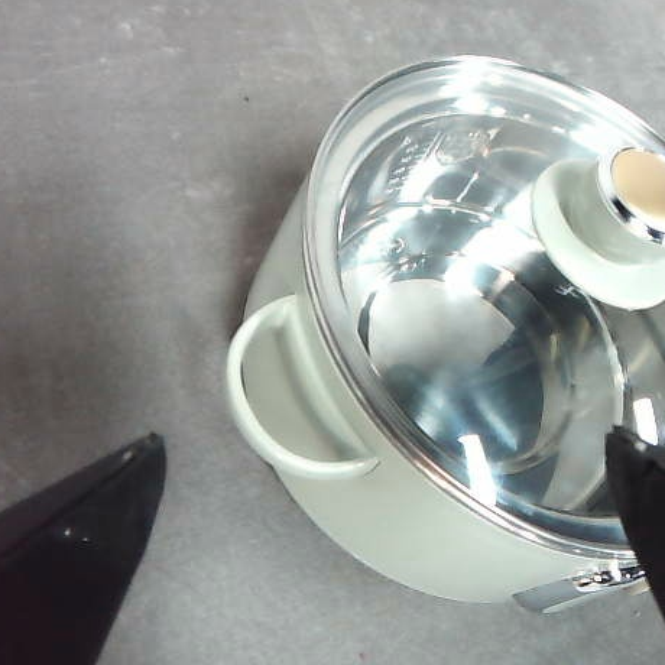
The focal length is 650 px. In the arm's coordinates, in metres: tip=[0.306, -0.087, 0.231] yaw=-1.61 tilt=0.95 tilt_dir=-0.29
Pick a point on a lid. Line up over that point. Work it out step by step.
Lid: pixel (550, 304)
Going straight down, the gripper lands at: (233, 610)
Error right in the image ≈ 0.170 m
Error up in the image ≈ 0.179 m
Image right, in the arm's axes = (cos(yaw), sin(yaw)) = (cos(-1.61), sin(-1.61)) = (-0.039, -0.999)
Image up, in the arm's axes = (-sin(yaw), cos(yaw)) = (0.999, -0.039)
Move = error right * image right + error up * image up = 0.170 * (-0.039, -0.999) + 0.179 * (0.999, -0.039) = (0.172, -0.177) m
Target = tip + move = (0.306, -0.087) + (0.172, -0.177) = (0.478, -0.264) m
Distance to move = sqrt(0.172^2 + (-0.177)^2) = 0.247 m
Lined up before the move (within 0.02 m)? 0.247 >= 0.02, so no
